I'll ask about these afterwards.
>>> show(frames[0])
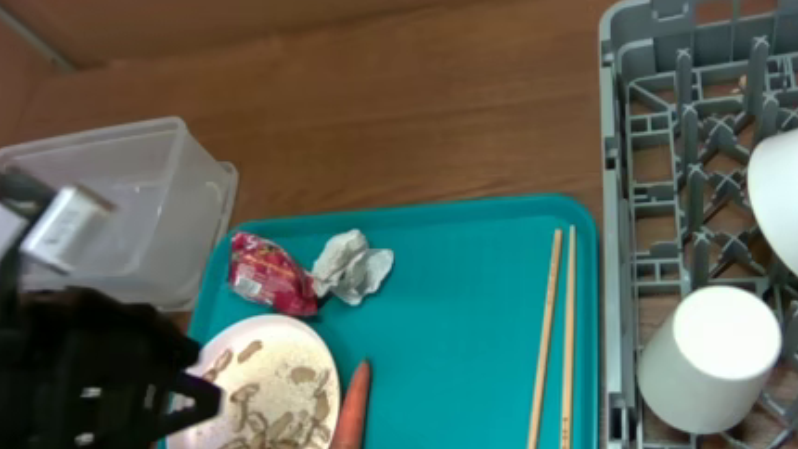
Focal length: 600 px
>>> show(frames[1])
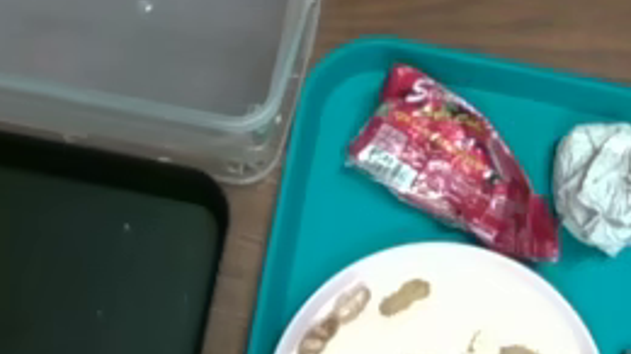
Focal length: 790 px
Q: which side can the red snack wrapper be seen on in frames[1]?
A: right
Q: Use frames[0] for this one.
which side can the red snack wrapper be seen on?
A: left
